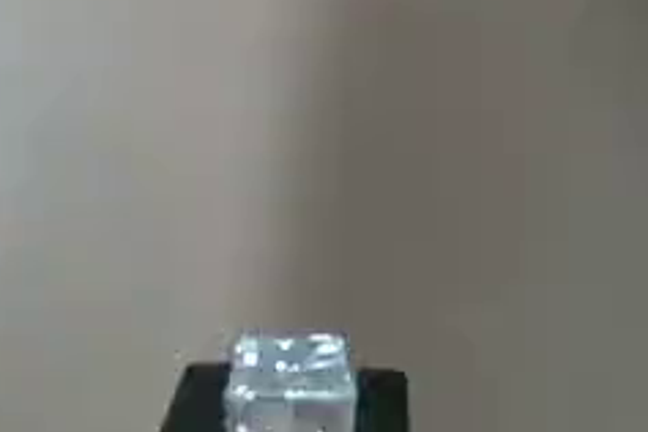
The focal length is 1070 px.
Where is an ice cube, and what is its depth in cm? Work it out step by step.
Location: (288, 408)
Edges: (225, 419), (351, 419)
Apparent size = 351 - 225 = 126 px
True size ≈ 1.6 cm
Distance from the camera = focal length * true size / apparent size = 1070 * 1.6 / 126 = 13.6 cm
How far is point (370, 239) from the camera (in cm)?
43.1
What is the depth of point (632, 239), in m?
0.44
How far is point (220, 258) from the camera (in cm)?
42.7
